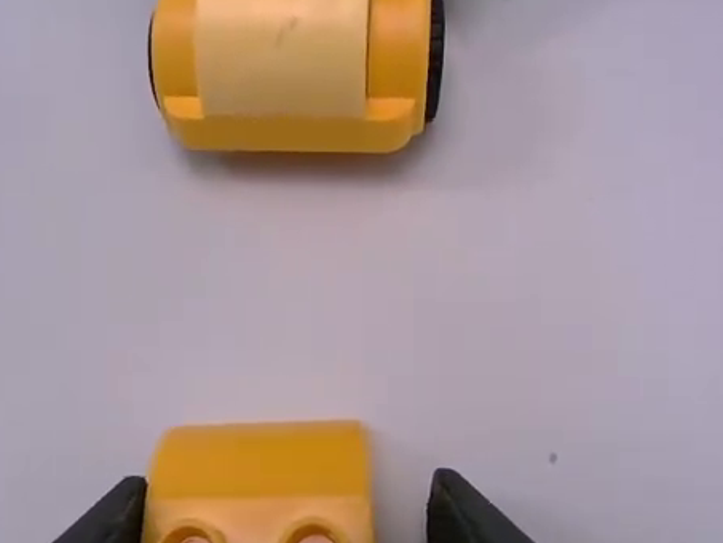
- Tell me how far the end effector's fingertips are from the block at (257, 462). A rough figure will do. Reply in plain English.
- Around 0.01 m to the block.
